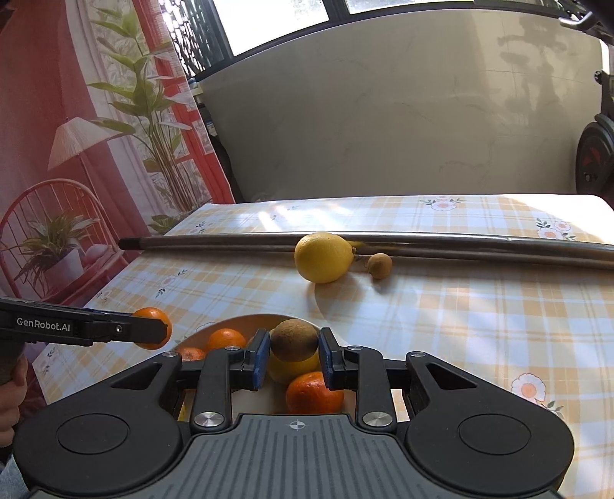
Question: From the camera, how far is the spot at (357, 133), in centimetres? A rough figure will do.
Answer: 131 centimetres

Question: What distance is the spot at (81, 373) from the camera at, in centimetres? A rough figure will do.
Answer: 30 centimetres

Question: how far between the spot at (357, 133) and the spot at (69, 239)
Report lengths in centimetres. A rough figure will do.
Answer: 133 centimetres

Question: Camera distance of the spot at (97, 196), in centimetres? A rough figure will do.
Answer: 75 centimetres

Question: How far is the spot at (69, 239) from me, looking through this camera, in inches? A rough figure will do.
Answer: 27 inches

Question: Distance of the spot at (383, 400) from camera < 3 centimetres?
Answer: no

